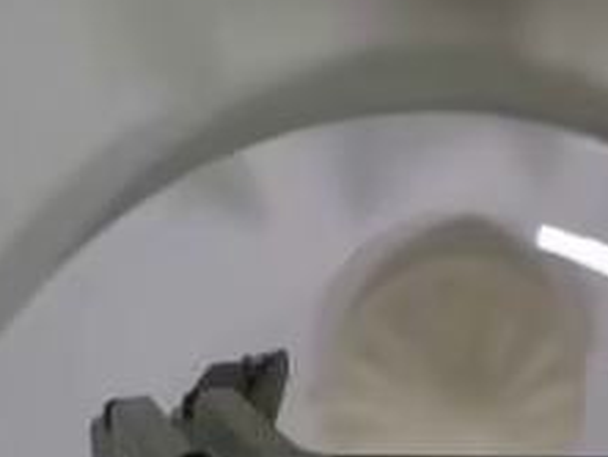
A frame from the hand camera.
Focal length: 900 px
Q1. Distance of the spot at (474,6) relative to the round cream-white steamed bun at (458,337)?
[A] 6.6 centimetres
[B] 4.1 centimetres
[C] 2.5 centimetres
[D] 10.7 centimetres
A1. [D] 10.7 centimetres

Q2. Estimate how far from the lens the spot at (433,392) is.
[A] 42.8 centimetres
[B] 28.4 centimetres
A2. [B] 28.4 centimetres

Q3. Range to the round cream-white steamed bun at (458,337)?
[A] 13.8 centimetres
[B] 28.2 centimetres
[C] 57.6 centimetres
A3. [B] 28.2 centimetres

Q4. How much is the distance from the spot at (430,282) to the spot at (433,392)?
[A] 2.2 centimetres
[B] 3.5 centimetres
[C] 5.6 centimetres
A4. [B] 3.5 centimetres

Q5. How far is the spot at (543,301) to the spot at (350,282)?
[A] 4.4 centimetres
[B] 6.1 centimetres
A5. [B] 6.1 centimetres

